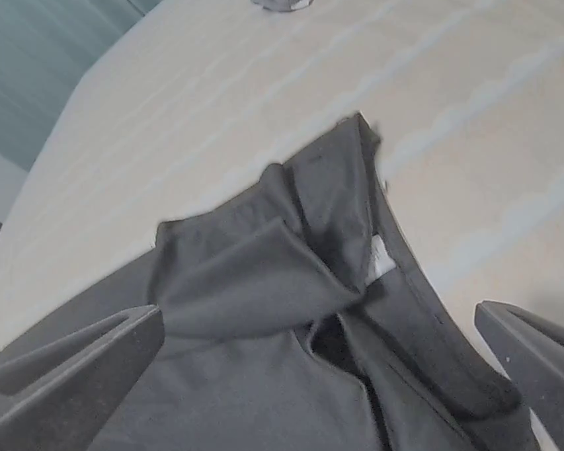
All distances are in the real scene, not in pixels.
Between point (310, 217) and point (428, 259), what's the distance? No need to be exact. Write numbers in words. Eight centimetres
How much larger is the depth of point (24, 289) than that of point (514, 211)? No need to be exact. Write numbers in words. Thirty-nine centimetres
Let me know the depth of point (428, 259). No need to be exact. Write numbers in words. Seventeen centimetres
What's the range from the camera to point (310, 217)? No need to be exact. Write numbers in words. Twenty-one centimetres
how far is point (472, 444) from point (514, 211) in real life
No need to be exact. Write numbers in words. Ten centimetres
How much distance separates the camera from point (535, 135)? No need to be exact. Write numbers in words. Fifteen centimetres
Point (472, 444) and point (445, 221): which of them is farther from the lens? Point (445, 221)
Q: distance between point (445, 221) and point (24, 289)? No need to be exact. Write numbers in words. Sixty-five centimetres
